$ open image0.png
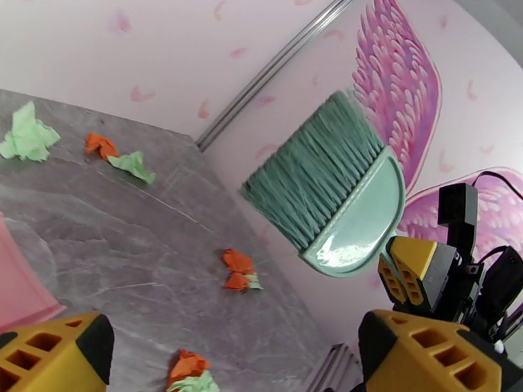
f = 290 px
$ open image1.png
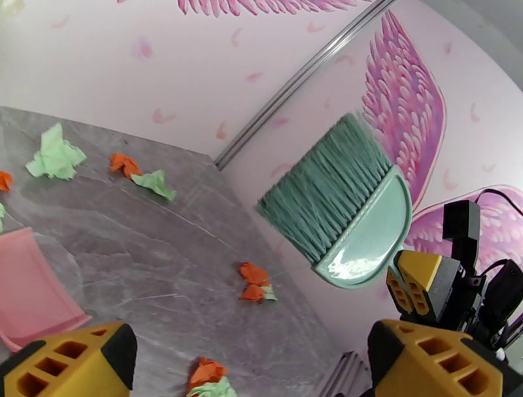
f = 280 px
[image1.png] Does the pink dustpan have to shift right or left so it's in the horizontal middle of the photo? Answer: Right
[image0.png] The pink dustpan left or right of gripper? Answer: Left
